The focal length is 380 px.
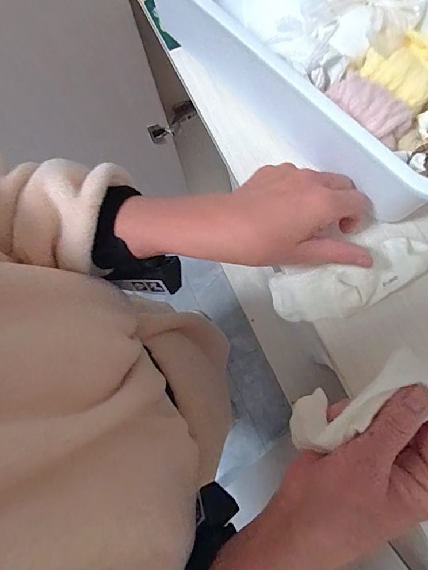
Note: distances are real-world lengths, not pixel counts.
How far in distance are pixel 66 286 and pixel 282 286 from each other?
0.18 m

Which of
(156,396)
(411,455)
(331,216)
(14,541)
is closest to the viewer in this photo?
(14,541)

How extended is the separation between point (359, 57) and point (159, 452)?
1.177 ft

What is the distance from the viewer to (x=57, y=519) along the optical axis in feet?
0.70

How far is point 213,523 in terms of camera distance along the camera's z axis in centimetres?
32.3

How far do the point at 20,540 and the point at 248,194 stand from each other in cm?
24.2

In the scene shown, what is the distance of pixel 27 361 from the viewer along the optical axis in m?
0.24

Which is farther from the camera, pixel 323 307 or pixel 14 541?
pixel 323 307

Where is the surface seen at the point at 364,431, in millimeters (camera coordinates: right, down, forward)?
(93, 87, 240)

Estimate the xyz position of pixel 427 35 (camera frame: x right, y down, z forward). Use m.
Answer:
(0.181, -0.212, 0.293)

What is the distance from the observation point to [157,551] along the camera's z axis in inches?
10.22

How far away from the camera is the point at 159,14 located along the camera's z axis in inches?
14.87

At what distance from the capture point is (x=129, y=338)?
1.064ft

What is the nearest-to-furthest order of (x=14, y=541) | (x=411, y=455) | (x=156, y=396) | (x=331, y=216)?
(x=14, y=541)
(x=411, y=455)
(x=331, y=216)
(x=156, y=396)

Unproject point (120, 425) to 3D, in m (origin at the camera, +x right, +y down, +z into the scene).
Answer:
(-0.062, 0.092, 0.275)

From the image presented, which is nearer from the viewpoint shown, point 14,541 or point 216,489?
point 14,541

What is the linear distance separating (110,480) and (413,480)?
0.595 ft

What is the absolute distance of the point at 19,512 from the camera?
0.20 m

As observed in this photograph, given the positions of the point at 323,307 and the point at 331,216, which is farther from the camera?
the point at 323,307

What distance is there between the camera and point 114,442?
26.4 cm

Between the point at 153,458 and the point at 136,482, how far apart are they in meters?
0.03

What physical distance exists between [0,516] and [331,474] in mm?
177

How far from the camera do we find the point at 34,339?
24.5 cm
